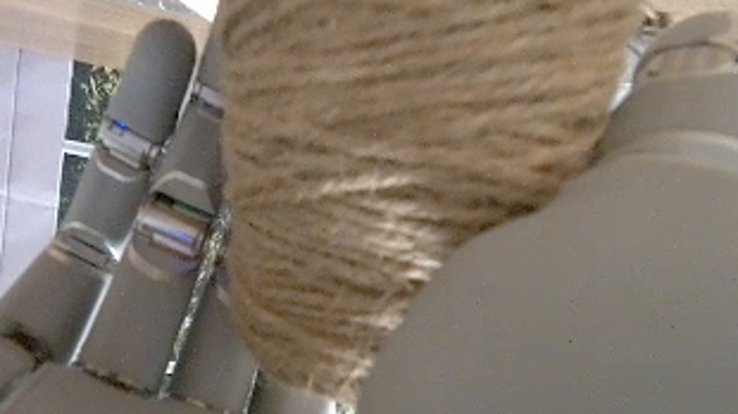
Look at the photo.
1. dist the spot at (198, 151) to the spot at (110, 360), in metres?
Best guess: 0.042m.
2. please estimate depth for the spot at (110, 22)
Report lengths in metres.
Roughly 0.343m.
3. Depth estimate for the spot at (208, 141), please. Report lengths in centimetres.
Close to 10.6cm.
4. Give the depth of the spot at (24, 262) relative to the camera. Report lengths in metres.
Roughly 0.487m from the viewpoint.
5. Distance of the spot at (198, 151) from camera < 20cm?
yes
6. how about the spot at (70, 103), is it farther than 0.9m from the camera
no
